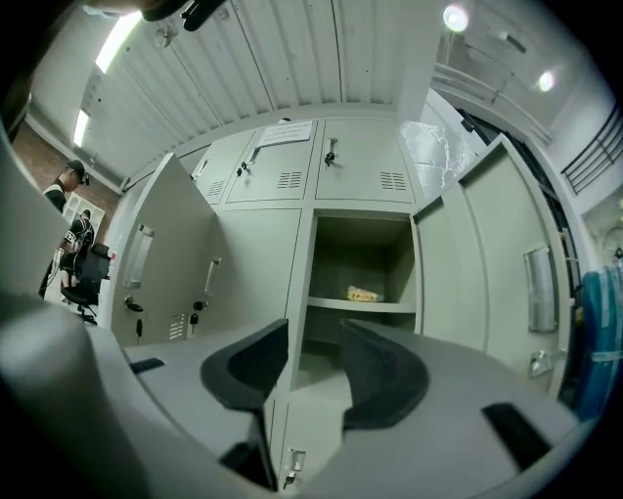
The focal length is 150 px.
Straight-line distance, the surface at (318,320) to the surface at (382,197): 0.573 m.
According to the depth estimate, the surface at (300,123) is 0.497 m from the camera.
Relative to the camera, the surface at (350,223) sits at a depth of 0.395 m.
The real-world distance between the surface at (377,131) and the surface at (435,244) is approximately 0.454 m.
